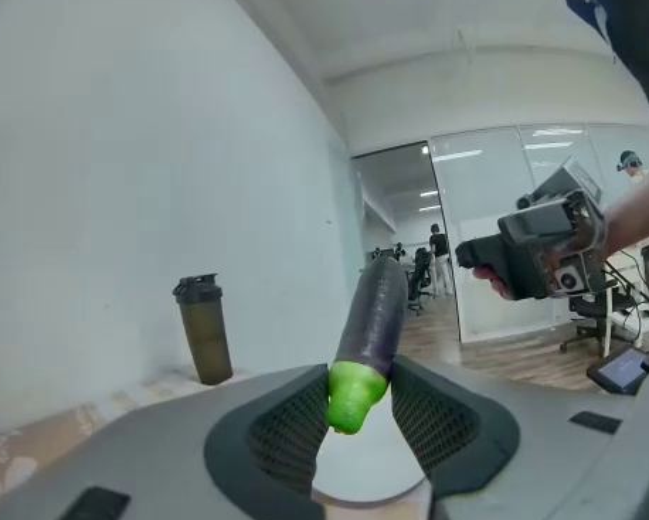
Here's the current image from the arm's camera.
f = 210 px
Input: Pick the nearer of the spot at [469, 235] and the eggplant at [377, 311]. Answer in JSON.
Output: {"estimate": "eggplant at [377, 311]"}
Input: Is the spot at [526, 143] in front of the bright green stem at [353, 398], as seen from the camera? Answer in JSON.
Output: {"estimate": false}
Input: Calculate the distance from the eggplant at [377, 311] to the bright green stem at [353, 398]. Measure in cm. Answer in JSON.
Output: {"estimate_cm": 5.2}
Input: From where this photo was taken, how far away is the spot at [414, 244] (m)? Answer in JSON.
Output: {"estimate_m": 3.483}
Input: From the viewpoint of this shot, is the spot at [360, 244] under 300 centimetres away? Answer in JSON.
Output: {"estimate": true}
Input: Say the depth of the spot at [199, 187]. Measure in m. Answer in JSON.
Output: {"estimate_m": 0.622}
